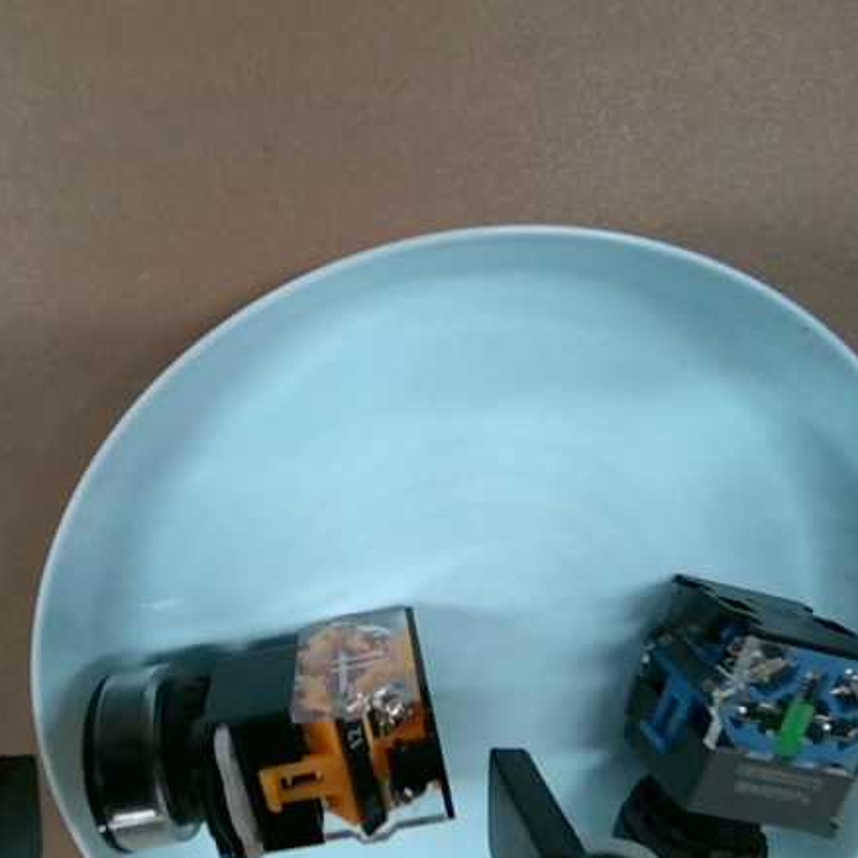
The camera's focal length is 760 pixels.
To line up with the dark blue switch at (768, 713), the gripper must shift right.
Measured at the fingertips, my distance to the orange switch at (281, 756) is 29 millimetres.
